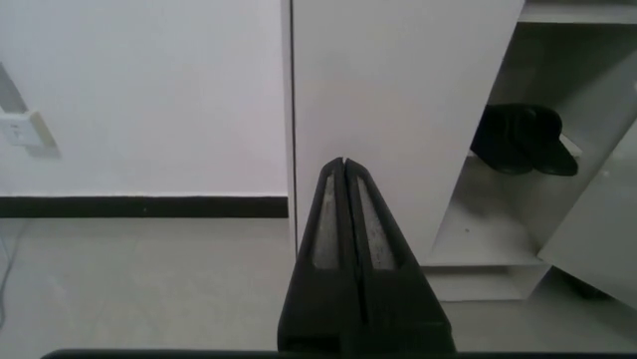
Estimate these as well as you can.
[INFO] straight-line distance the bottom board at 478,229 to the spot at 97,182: 95 centimeters.
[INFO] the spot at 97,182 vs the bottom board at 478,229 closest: The bottom board at 478,229.
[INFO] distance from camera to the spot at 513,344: 72 centimeters.
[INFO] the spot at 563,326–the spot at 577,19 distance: 66 centimeters.
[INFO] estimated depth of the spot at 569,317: 75 centimeters.
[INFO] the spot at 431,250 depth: 68 centimeters.
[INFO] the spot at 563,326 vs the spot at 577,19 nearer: The spot at 577,19.
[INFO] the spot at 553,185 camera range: 65 centimeters.
